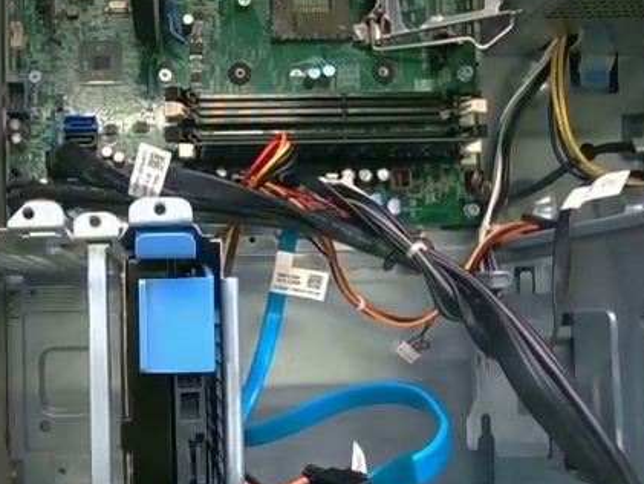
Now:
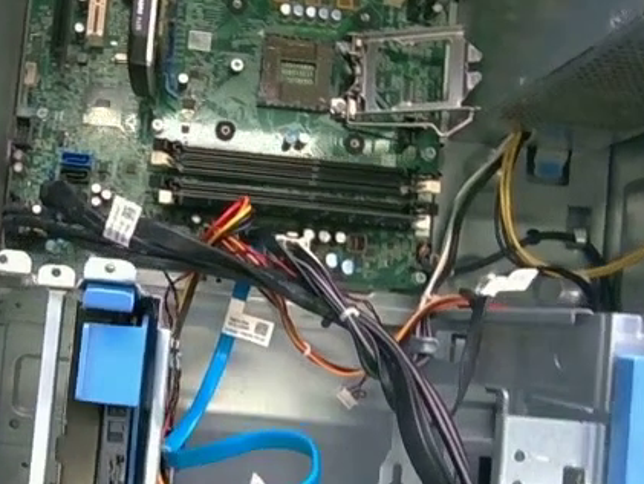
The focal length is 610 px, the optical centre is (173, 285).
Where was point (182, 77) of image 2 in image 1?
[187, 18]
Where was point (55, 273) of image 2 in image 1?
[94, 223]
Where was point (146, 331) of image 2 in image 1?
[212, 281]
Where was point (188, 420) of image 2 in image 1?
[248, 394]
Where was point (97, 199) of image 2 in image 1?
[110, 162]
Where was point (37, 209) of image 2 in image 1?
[44, 181]
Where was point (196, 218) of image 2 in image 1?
[221, 171]
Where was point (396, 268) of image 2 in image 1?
[446, 202]
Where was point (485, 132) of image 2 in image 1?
[524, 42]
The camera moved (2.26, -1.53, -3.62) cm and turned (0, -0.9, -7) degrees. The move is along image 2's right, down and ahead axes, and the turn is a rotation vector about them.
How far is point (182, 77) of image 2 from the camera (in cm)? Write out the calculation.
Match in image 1: (187, 18)
Lens distortion: small
Without the rotation = (187, 18) rotated by (0, 0.9, 7) degrees = (229, 22)
Disparity in y = 22 − 77 = -55 px
Pixels from centre = 22 − 285 = -263 px
Depth = (focal length × move down − pixels from centre × move ahead) / disparity = (610 × (-1.53) − (-263) × (-3.62)) / (-55) = (-933.3 − 952.06) / (-55) = -1885.36 / (-55) = 34.3 cm
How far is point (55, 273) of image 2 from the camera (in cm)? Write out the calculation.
Match in image 1: (94, 223)
Lens distortion: small
Without the rotation = (94, 223) rotated by (0, 0.9, 7) degrees = (112, 215)
Disparity in y = 215 − 273 = -58 px
Pixels from centre = 215 − 285 = -70 px
Depth = (focal length × move down − pixels from centre × move ahead) / disparity = (610 × (-1.53) − (-70) × (-3.62)) / (-58) = (-933.3 − 253.4) / (-58) = -1186.7 / (-58) = 20.5 cm
